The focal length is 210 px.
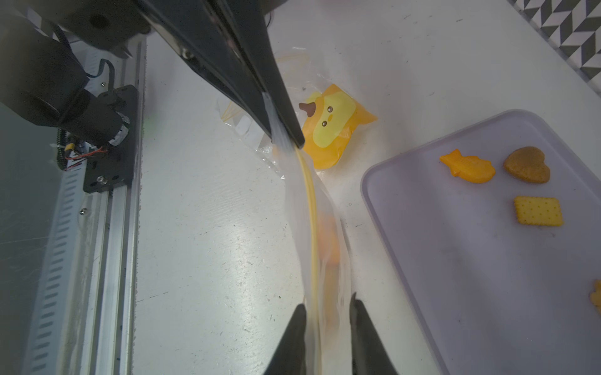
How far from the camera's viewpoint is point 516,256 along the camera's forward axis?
251mm

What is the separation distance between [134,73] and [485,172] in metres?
0.66

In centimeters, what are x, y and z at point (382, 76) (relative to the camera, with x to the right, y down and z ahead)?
(13.0, -19.4, 37.3)

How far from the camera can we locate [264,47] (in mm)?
86

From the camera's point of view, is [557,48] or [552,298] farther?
[557,48]

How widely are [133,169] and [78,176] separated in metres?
0.11

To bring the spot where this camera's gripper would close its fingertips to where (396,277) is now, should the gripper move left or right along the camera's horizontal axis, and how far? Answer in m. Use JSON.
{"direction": "right", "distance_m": 0.100}

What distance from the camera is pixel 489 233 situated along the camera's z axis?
263mm

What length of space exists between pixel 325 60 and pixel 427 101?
0.20 m

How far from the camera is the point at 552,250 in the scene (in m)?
0.25

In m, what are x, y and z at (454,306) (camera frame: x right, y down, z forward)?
(0.164, 0.120, 0.238)

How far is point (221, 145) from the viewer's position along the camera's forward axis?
0.35 meters

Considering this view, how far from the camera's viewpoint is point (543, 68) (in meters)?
0.34

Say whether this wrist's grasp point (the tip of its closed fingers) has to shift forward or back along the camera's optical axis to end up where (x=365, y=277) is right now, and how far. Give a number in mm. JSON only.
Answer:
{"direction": "forward", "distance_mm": 165}

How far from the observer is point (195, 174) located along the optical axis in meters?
0.34

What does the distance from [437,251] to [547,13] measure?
0.43 metres

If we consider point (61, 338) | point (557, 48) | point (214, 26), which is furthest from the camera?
point (557, 48)

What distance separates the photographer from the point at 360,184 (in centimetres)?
29.9

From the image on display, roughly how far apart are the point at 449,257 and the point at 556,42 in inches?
15.71

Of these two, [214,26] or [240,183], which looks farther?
[240,183]

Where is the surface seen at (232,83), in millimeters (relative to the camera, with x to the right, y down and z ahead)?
(-32, -42, 87)

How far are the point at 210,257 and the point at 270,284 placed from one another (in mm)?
91

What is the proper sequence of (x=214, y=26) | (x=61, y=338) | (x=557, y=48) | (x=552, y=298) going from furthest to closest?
(x=557, y=48)
(x=61, y=338)
(x=552, y=298)
(x=214, y=26)

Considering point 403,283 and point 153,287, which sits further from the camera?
point 153,287

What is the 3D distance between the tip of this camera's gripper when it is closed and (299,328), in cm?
2.0

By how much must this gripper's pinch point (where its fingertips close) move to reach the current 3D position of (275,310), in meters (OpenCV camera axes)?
(-0.046, 0.083, 0.161)

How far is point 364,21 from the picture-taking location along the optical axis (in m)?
0.43
